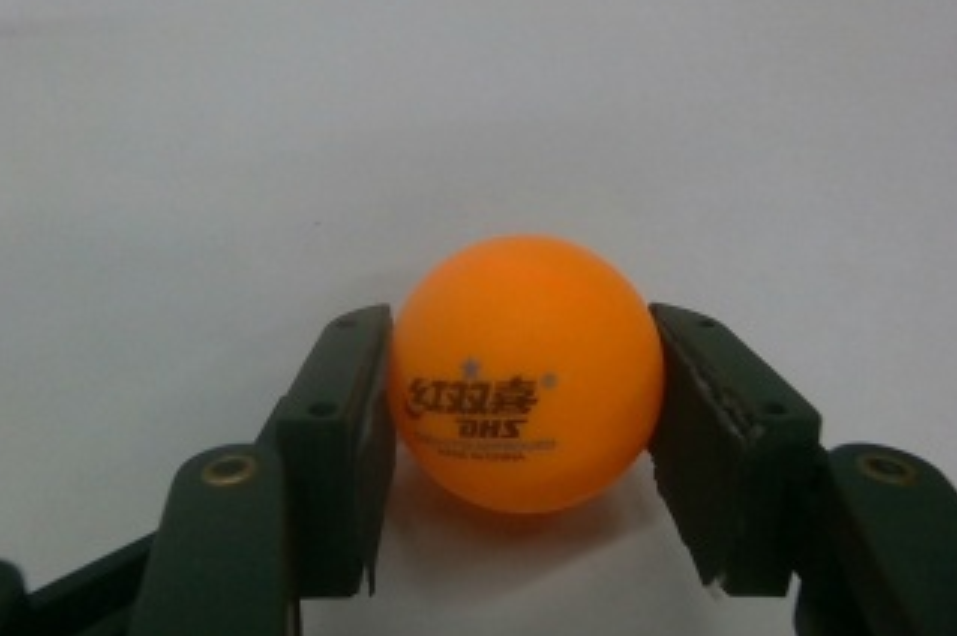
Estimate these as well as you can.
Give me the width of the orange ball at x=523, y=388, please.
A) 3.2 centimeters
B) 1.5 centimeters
A
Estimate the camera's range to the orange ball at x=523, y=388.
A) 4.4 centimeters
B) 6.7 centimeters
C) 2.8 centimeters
B
